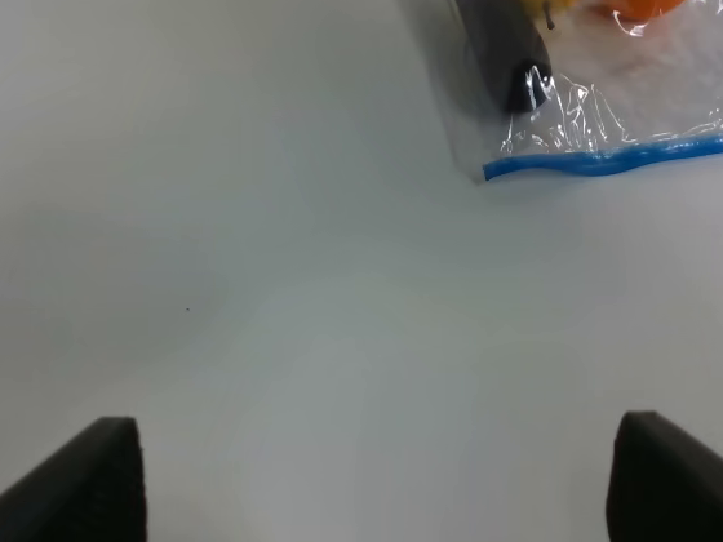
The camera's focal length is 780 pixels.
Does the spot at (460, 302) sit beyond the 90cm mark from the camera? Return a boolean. False
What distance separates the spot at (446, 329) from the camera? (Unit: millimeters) 380mm
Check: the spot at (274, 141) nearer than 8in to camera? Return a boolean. False
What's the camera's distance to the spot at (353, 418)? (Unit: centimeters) 35.4cm
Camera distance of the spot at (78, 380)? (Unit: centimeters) 35.6cm
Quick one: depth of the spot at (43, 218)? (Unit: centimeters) 39.7cm
